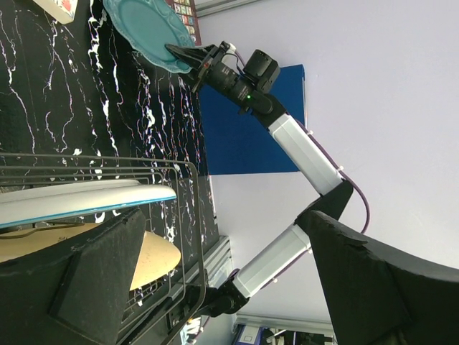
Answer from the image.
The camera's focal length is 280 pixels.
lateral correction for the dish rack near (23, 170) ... left
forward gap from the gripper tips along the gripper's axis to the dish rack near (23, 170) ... 13.3 cm
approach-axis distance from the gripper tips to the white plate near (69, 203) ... 1.9 cm
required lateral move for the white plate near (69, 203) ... left
